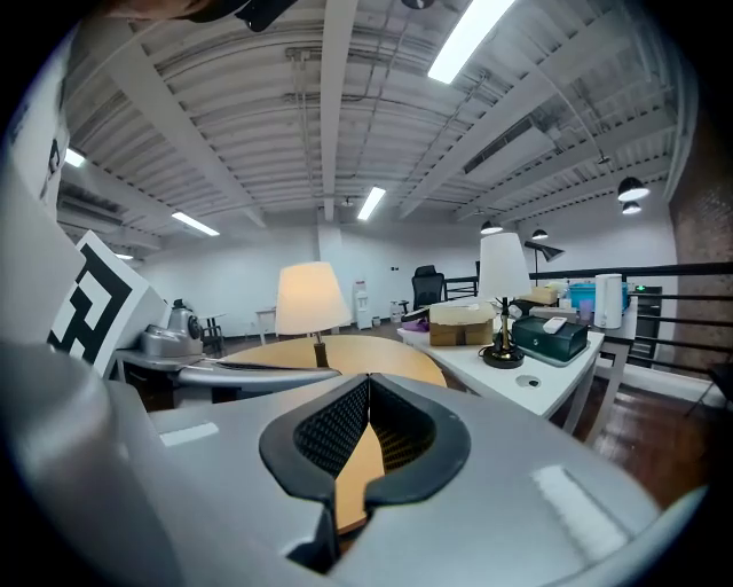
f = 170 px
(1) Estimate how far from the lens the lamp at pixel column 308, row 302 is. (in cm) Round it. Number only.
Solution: 40
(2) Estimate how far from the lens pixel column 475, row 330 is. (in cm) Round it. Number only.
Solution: 59
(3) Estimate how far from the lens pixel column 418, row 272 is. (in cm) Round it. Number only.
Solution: 261
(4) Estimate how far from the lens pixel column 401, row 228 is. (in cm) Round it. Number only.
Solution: 444
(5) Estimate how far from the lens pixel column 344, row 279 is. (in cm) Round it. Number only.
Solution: 408
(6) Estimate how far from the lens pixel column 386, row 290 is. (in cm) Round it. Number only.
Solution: 440
